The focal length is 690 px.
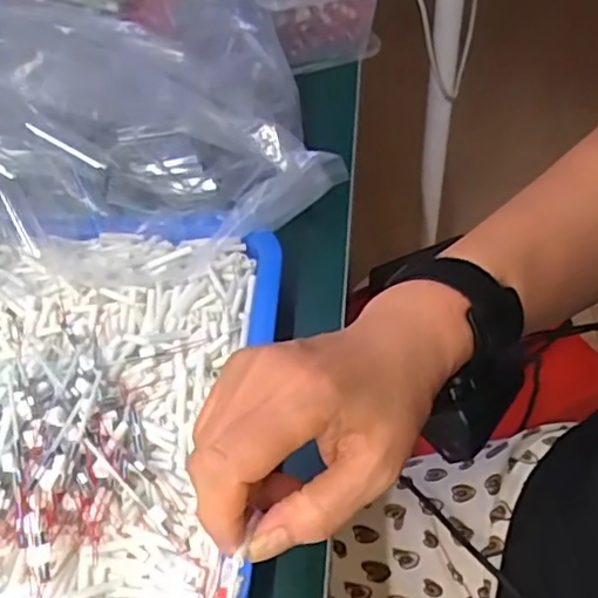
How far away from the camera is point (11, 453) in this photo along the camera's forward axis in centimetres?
34.2

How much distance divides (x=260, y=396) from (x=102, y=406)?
0.148 meters

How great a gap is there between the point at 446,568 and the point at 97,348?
0.931 ft

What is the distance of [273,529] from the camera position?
26.2 centimetres

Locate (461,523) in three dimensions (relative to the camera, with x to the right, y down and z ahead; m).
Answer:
(0.119, 0.165, 0.484)

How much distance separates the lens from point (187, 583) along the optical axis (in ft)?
1.073

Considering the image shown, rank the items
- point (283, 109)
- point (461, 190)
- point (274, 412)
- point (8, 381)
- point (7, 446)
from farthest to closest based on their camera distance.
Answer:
point (461, 190), point (283, 109), point (8, 381), point (7, 446), point (274, 412)

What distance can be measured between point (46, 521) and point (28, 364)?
0.347 feet

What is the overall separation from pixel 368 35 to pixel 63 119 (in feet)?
1.067

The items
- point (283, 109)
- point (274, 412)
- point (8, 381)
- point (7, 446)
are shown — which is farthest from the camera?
point (283, 109)

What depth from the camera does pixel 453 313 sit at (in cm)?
31.8

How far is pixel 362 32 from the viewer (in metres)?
0.668

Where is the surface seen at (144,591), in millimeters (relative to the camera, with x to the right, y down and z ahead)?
(-75, 142, 329)

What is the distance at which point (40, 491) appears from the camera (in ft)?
1.104

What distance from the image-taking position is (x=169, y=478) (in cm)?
36.9

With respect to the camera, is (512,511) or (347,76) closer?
(512,511)

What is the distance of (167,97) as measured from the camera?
47.1 centimetres

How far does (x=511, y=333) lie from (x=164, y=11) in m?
0.371

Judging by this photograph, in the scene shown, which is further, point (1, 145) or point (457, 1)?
point (457, 1)

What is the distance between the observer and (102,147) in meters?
0.481

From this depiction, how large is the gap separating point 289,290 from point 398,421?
0.223 m

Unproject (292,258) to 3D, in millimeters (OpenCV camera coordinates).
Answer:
(-3, -27, 492)
